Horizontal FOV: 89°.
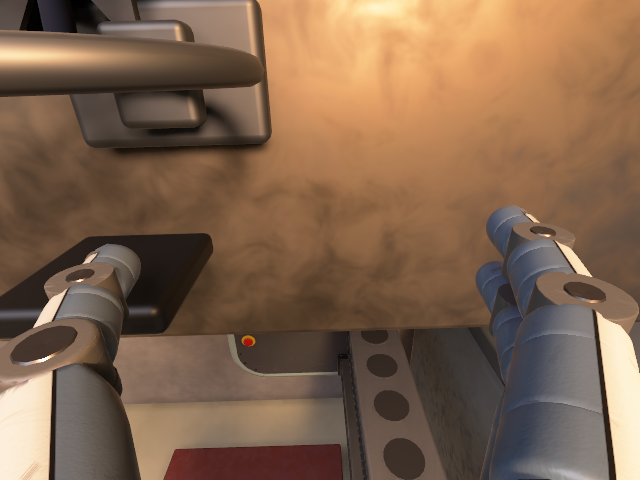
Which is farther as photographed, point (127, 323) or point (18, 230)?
point (18, 230)

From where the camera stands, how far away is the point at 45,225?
374mm

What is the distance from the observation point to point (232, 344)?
1.16 m

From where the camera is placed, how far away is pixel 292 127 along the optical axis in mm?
331

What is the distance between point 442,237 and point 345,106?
0.19m

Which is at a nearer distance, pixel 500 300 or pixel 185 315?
pixel 500 300

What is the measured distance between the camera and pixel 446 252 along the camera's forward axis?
1.300 ft

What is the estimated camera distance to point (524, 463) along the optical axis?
0.04 metres

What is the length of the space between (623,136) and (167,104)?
0.45m

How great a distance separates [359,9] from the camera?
0.949 feet

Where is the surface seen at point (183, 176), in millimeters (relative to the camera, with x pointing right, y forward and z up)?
(-146, 351, 68)

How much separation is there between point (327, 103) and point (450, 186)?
16.0 centimetres

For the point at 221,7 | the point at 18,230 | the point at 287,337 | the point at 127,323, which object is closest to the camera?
the point at 127,323

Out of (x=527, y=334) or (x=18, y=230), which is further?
(x=18, y=230)

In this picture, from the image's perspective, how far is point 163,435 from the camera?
150.6 centimetres

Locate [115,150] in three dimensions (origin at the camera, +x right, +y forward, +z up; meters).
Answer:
(-0.211, 0.339, 0.092)

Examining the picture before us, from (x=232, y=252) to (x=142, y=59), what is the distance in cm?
30.2

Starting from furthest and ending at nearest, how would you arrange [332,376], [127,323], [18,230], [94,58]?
[332,376]
[18,230]
[127,323]
[94,58]

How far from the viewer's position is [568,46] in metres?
0.30

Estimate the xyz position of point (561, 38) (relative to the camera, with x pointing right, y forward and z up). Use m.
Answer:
(0.221, 0.301, 0.185)

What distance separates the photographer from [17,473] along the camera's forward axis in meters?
0.05

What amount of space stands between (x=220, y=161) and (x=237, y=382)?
4.955 feet

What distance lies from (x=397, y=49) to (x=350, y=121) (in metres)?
0.07
